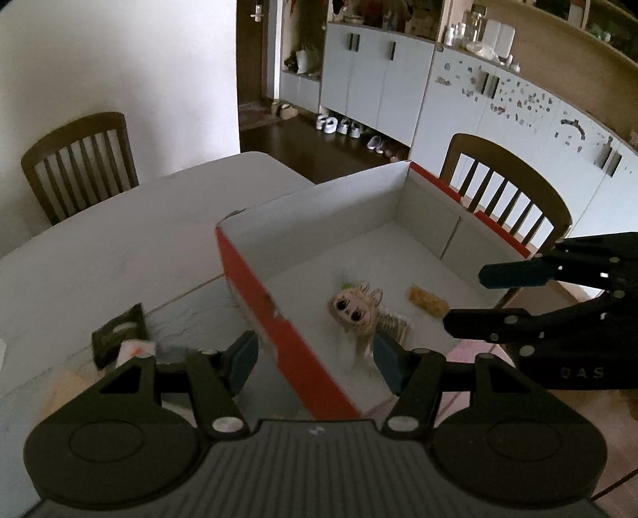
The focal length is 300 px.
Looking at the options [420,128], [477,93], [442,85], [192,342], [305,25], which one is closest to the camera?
[192,342]

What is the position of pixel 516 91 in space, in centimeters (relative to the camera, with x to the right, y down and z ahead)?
(109.0, -96.3, 115.4)

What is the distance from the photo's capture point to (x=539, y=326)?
106mm

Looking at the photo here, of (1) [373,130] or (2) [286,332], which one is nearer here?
(2) [286,332]

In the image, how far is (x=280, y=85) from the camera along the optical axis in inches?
103.08

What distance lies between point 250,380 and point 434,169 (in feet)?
6.46

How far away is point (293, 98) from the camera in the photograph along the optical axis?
2582mm

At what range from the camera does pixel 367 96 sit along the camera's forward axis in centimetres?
196.3

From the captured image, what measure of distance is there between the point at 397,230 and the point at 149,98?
105.4 cm

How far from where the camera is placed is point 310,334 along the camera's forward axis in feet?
1.04

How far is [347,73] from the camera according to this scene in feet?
6.50

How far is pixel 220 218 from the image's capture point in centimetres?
43.5

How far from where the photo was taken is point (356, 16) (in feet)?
5.93

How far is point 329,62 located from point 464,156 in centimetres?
135.2

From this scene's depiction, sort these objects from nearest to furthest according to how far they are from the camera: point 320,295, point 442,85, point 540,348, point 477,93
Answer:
point 540,348 → point 320,295 → point 477,93 → point 442,85

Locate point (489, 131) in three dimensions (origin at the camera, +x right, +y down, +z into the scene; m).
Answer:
(1.014, -0.793, 1.415)

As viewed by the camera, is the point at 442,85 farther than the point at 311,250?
Yes

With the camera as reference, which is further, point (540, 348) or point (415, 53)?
point (415, 53)

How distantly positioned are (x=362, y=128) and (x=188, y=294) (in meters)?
2.34

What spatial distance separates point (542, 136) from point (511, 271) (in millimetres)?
1644

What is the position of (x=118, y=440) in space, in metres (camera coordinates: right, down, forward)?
(-0.043, 0.037, 0.046)

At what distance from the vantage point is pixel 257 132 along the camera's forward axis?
232.5 cm

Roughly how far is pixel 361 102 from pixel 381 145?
14.95 inches
